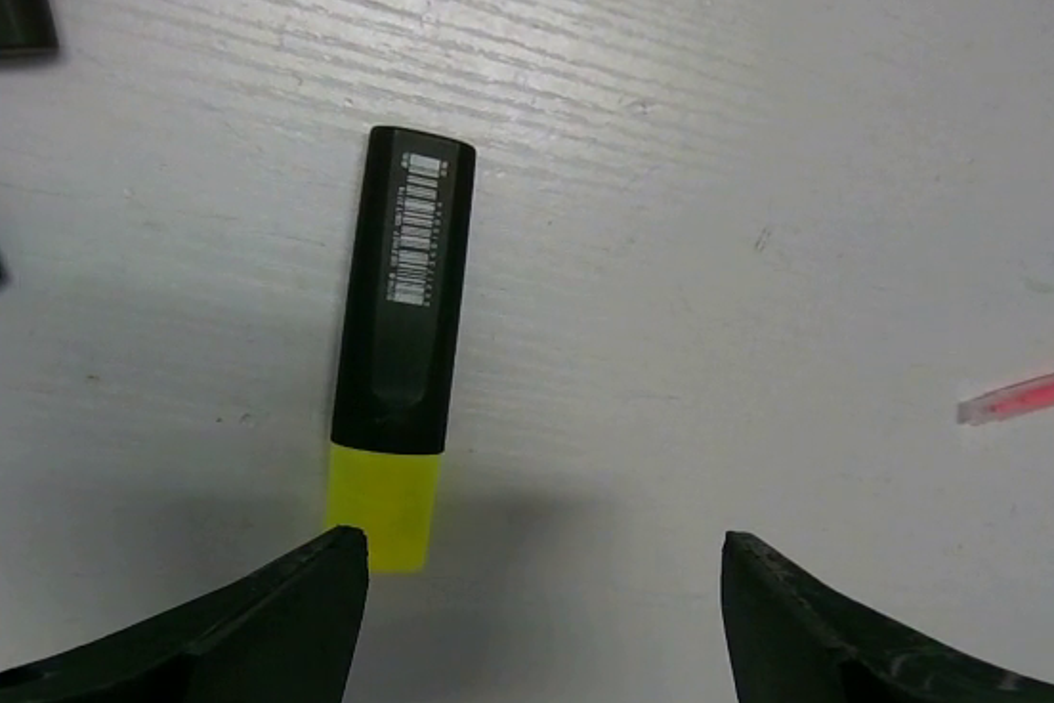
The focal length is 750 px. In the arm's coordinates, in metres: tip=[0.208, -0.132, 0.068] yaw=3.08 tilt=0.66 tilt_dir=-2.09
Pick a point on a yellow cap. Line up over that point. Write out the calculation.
Yellow cap: pixel (380, 493)
Spot straight below the gripper: (478, 461)
Gap right in the image ≈ -0.027 m
Gap up in the image ≈ -0.002 m
Image right, in the arm's axes = (cos(yaw), sin(yaw)) = (cos(3.08), sin(3.08)) = (-0.998, 0.062)
Image up, in the arm's axes = (-sin(yaw), cos(yaw)) = (-0.062, -0.998)
Move = gap right × image right + gap up × image up = -0.027 × (-0.998, 0.062) + (-0.002) × (-0.062, -0.998) = (0.027, 0.000) m
New position = tip + move = (0.208, -0.132) + (0.027, 0.000) = (0.235, -0.132) m
Length of the move = √(0.027² + 0.000²) = 0.027 m
Lined up before moving (within 0.02 m)? 0.027 ≥ 0.02, so no
